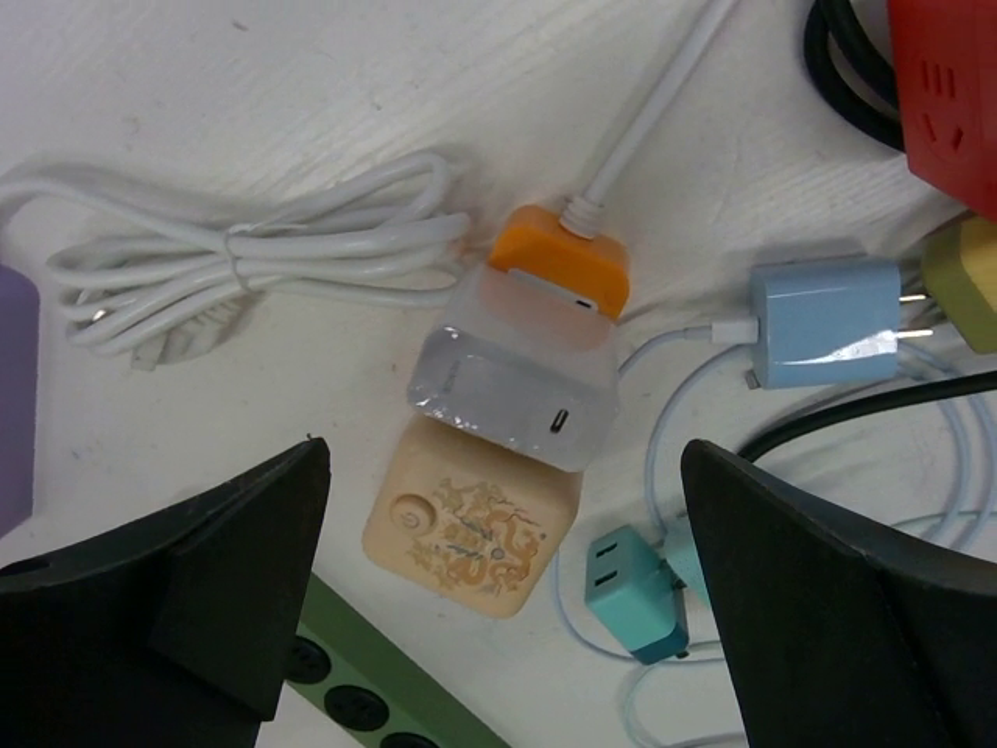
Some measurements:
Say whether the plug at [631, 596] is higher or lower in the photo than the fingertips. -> lower
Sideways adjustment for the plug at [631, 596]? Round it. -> 0.05 meters to the right
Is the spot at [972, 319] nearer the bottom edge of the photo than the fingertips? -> no
